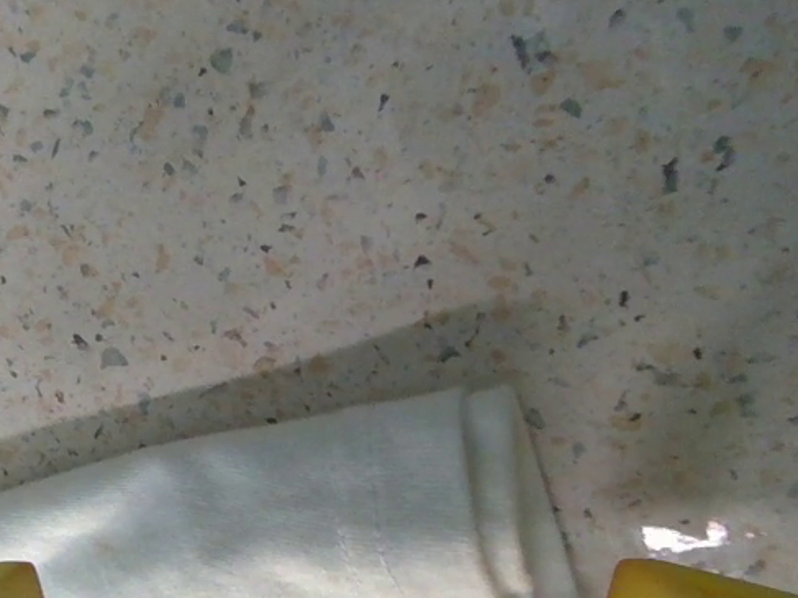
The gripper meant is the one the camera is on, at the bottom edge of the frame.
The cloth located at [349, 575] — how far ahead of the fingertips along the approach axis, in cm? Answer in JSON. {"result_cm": 1.7}
